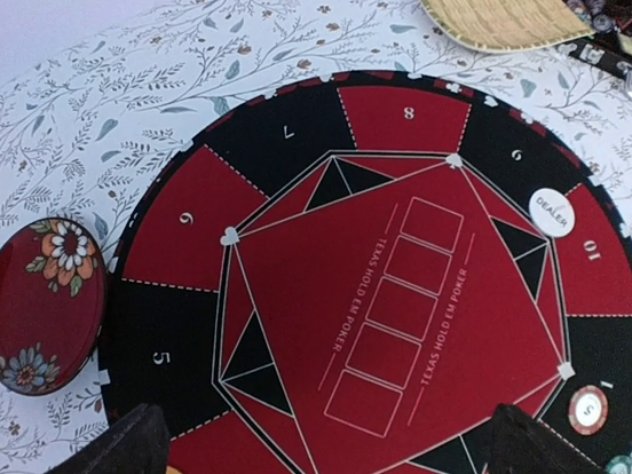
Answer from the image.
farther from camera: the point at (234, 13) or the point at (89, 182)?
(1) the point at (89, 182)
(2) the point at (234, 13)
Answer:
(2)
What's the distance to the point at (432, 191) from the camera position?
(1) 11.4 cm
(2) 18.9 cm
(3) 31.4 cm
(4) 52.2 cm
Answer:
(3)
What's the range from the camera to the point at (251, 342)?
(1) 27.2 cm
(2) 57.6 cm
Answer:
(1)
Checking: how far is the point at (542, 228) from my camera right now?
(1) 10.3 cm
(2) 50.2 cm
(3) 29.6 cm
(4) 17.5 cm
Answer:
(3)
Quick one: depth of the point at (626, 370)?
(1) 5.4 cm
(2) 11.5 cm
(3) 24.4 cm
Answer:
(3)
